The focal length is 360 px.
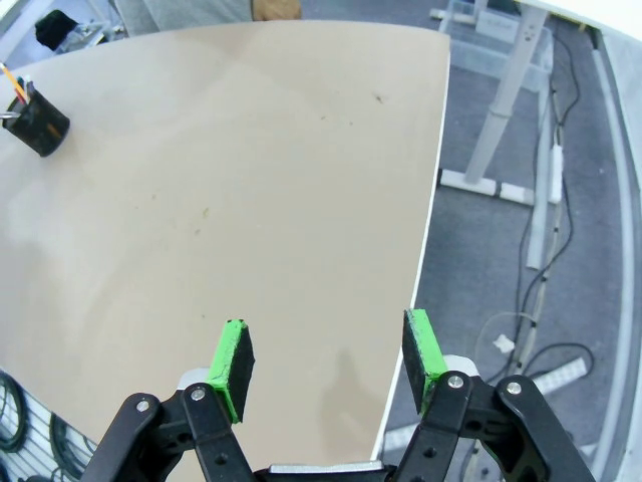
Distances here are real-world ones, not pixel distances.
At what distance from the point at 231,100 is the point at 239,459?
42.3 cm

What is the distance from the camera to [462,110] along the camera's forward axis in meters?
1.385

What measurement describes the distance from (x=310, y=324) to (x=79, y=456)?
156.2cm

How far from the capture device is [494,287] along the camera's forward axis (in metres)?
1.149

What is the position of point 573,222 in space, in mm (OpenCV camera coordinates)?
(965, -101, 1161)

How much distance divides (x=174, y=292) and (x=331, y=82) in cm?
29.4

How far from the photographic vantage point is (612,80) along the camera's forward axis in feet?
4.338

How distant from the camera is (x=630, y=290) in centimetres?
103.4

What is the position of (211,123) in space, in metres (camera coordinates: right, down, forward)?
(-0.134, -0.152, 0.411)

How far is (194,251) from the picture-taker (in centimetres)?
35.9

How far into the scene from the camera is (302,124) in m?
0.386

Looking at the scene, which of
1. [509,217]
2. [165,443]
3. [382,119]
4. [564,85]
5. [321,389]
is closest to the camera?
[165,443]

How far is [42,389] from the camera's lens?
13.33 inches

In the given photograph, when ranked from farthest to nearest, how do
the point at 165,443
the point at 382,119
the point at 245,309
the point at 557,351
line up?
the point at 557,351, the point at 382,119, the point at 245,309, the point at 165,443

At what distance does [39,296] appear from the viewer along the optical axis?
0.380 metres

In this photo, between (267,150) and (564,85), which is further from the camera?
(564,85)

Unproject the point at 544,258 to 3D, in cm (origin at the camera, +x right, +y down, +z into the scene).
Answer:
(80.2, 3.6, 114.4)

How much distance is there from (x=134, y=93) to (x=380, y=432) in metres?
0.540

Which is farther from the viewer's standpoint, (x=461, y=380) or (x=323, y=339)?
(x=323, y=339)

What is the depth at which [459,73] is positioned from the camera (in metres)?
1.448

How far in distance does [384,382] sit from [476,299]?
97.8 cm

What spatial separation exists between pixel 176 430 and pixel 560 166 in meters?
1.542

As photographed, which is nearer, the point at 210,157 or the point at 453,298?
the point at 210,157
